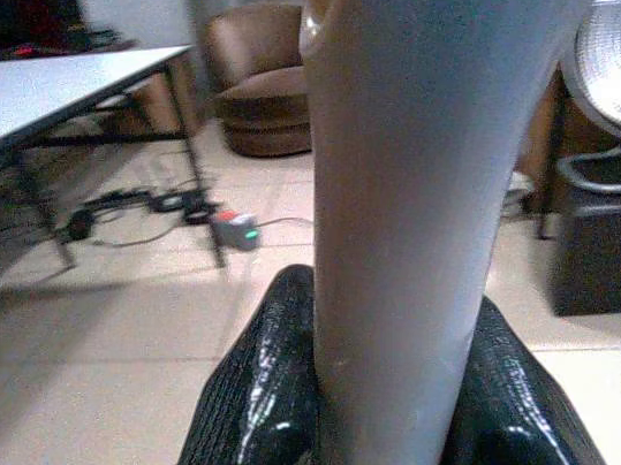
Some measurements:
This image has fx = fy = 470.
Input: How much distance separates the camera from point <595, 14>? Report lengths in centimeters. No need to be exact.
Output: Estimated at 93cm.
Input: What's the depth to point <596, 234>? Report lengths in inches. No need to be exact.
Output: 37in from the camera.
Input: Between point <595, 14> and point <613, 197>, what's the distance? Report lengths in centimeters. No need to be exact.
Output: Straight line: 37cm.
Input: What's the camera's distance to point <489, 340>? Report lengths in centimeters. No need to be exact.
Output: Its depth is about 7cm.
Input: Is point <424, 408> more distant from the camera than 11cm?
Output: No.
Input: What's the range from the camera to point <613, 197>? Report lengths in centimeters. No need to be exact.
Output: About 96cm.
